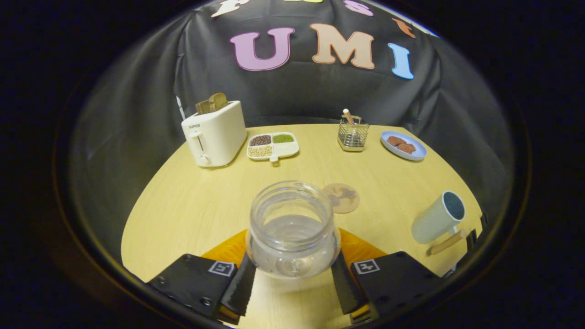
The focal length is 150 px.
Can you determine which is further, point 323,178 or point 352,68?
point 352,68

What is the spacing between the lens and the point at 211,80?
48.6 cm

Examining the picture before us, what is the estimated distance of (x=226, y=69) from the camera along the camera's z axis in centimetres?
46.8

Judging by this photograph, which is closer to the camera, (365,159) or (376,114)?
(365,159)

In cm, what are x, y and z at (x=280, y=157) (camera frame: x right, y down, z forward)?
(-4.4, -3.9, 40.4)

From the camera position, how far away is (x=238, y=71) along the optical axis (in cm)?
49.1

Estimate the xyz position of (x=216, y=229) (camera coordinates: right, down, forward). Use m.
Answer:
(-0.145, 0.123, 0.224)

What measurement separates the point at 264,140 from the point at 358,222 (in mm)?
378

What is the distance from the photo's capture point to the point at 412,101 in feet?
2.02

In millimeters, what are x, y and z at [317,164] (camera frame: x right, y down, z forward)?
(54, -18, 383)

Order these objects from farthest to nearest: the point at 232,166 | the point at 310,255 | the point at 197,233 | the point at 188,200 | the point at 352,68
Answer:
the point at 352,68
the point at 232,166
the point at 188,200
the point at 197,233
the point at 310,255

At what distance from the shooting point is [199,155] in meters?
0.32

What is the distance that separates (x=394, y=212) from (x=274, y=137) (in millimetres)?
423

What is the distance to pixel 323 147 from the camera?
1.477ft

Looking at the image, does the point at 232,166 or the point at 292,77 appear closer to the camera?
the point at 232,166

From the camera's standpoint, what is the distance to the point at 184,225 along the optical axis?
215mm

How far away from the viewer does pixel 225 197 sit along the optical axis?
0.28 m

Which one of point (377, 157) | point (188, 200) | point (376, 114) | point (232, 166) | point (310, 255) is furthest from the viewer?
point (376, 114)

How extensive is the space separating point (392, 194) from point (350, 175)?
121 millimetres

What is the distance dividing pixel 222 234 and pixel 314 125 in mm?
541

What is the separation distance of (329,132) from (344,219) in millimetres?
390

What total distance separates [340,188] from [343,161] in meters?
0.12

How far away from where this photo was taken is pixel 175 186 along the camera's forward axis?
297 millimetres
